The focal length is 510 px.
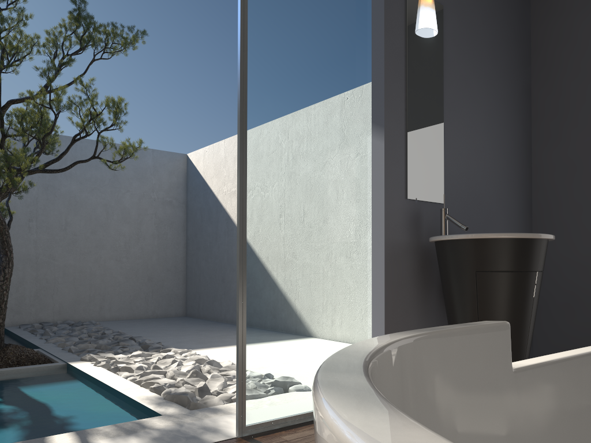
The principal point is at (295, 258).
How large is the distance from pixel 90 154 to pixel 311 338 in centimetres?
624

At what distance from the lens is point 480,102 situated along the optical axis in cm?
352

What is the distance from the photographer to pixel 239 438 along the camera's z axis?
239 cm

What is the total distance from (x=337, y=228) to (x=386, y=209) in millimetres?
319

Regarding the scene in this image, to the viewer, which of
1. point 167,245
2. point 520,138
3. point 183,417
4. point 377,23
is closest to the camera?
point 183,417

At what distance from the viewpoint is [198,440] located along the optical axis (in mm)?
2367

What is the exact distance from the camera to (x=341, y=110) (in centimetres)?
287

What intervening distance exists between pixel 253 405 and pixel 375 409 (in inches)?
90.2

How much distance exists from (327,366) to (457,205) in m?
3.13

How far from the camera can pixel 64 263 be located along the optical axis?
24.4 ft

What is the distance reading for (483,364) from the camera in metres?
0.72

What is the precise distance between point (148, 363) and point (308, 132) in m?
2.47

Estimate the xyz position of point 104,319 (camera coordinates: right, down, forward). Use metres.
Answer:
(-2.92, 0.94, 7.79)

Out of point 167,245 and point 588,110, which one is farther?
point 167,245

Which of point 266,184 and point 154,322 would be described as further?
point 154,322

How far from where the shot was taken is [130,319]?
801cm

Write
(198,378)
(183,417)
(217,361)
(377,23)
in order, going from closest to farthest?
(183,417)
(377,23)
(198,378)
(217,361)

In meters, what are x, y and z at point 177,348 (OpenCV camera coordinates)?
(-1.19, 0.90, 5.15)

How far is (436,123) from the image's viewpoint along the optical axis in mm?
3192

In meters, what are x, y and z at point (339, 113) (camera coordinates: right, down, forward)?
(0.24, -0.81, 2.86)

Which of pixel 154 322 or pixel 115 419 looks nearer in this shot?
pixel 115 419

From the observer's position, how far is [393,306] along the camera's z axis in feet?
9.63

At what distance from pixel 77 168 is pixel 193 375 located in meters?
5.16
